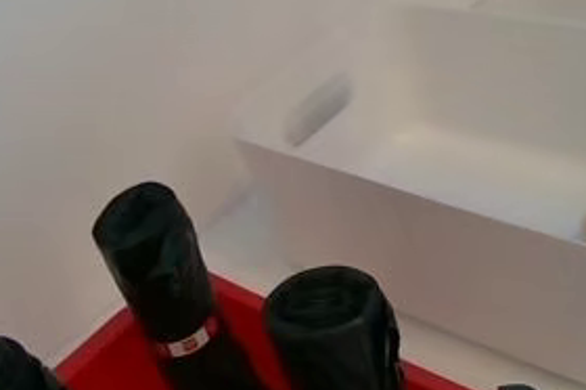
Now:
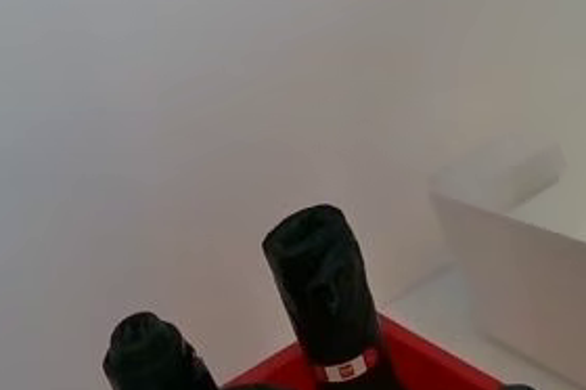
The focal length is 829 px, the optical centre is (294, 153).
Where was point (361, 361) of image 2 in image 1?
[202, 332]
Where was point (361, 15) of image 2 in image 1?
out of view
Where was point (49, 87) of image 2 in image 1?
out of view
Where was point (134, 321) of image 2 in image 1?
out of view
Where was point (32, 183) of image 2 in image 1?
out of view
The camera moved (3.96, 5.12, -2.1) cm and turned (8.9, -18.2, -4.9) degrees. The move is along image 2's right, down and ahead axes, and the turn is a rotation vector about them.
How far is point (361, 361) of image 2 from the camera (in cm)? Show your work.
Same point in image 1: (202, 332)
Lens distortion: small
With the camera's turn undone = (202, 332) rotated by (-8.9, 18.2, 4.9) degrees = (448, 479)
Shift in y = 479 - 361 = 118 px
Pixels from centre = 479 - 153 = 326 px
Depth = (focal length × move down - pixels from centre × move ahead) / shift = (829 × 5.12 - 326 × (-2.1)) / 118 = (4244.48 - (-684.6)) / 118 = 4929.08 / 118 = 41.8 cm
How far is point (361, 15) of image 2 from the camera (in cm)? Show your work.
Same point in image 1: out of view, so can't triangulate
Estimated depth ≈ 57.5 cm
